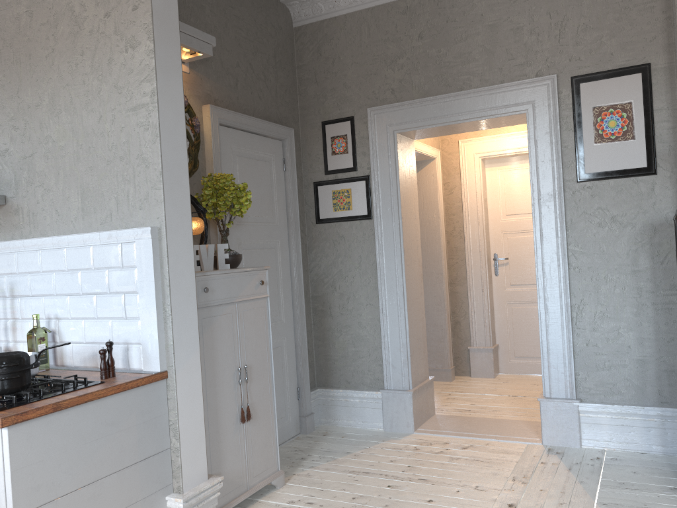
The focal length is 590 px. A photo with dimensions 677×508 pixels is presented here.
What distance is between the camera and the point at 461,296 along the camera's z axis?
235 inches

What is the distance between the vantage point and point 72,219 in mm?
2937

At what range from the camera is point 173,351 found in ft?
8.78

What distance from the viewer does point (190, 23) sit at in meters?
3.56

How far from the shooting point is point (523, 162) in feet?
19.1

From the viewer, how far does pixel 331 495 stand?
10.7 feet

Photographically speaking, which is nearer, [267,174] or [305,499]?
[305,499]

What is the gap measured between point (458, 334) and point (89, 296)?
3947mm

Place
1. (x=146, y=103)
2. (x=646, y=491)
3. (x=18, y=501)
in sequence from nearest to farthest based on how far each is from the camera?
(x=18, y=501), (x=146, y=103), (x=646, y=491)

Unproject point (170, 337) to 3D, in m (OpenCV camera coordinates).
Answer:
(-0.88, 0.38, 2.68)

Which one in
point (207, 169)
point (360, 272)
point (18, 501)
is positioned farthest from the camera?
point (360, 272)

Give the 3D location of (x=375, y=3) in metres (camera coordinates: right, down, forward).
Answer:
(0.09, -1.84, 4.31)

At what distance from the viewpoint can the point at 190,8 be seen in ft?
11.7

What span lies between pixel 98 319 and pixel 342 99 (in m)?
2.48

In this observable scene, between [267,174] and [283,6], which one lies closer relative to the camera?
[267,174]

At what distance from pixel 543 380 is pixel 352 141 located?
86.3 inches

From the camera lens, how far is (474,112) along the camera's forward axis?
13.1ft

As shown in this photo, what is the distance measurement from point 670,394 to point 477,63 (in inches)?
96.7

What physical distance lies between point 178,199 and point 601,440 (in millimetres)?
2945

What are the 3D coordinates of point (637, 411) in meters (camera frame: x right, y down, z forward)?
(1.68, 0.97, 3.60)

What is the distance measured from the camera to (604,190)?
3679 millimetres

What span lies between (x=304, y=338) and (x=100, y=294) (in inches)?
73.5

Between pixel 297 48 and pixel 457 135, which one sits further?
pixel 457 135
